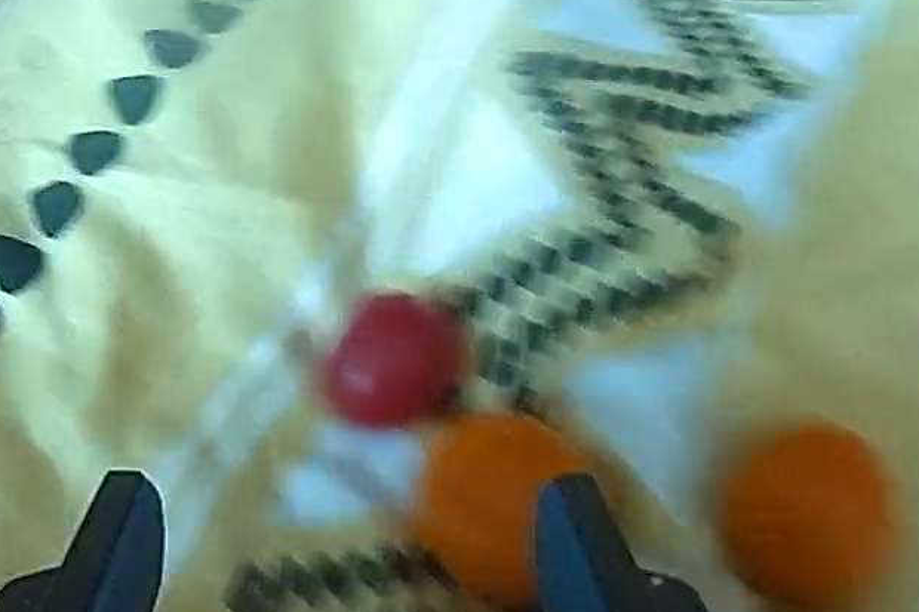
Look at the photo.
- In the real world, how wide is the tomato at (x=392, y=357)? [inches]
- 1.1 in
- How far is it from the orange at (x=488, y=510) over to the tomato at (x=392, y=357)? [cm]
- 3.9 cm
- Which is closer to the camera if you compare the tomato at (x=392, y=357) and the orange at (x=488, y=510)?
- The orange
